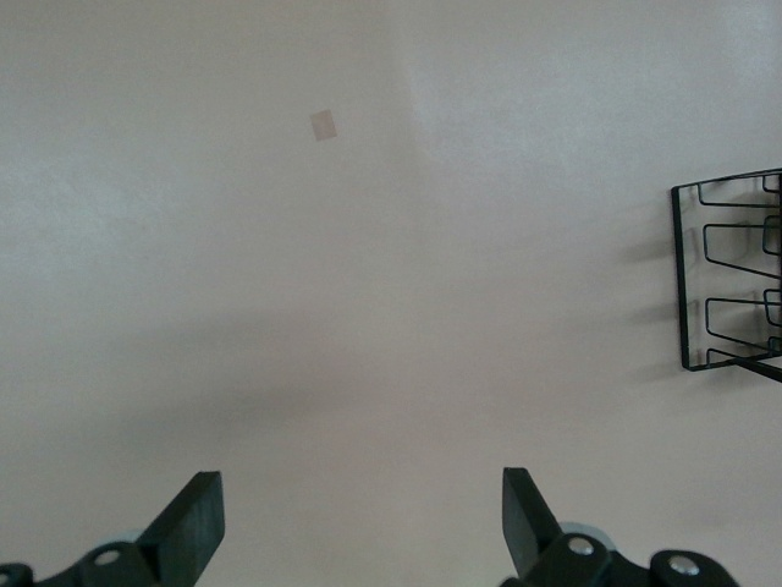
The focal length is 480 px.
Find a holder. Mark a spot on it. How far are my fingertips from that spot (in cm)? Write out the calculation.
Where the fingertips would meet: pixel (365, 478), depth: about 16.4 cm
Holder: pixel (727, 275), depth: about 56.4 cm
Ahead = object depth - fingertip depth = 56.4 - 16.4 = 40.0 cm
Right of the fingertips: about 41.0 cm
Down from the fingertips: about -9.0 cm
Total distance = sqrt(ahead^2 + right^2 + down^2) = sqrt(40.0^2 + 41.0^2 + (-9.0)^2) = 58.0 cm
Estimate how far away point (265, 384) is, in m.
0.571
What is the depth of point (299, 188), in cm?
53.2
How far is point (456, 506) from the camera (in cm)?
60.7
